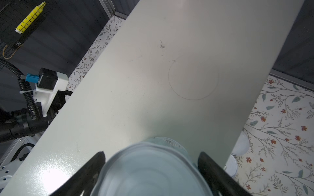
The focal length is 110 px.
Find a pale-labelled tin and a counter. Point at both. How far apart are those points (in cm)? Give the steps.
Pale-labelled tin: pixel (153, 173), depth ≈ 6.7 cm
Counter: pixel (153, 76), depth ≈ 15.0 cm
Difference across the image ≈ 6.9 cm
Depth difference = 15.0 − 6.7 = 8.3 cm
Distance = √(difference across the image² + depth difference²) = √(6.9² + 8.3²) = 10.8 cm
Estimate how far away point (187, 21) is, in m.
0.160
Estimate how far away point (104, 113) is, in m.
0.150
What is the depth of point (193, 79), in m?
0.138
